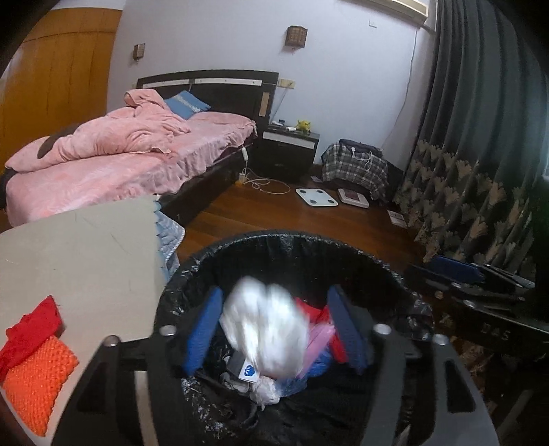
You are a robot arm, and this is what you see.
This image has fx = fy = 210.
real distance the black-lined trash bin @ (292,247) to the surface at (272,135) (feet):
5.3
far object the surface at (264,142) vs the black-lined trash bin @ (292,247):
surface at (264,142)
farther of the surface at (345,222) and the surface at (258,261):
surface at (345,222)
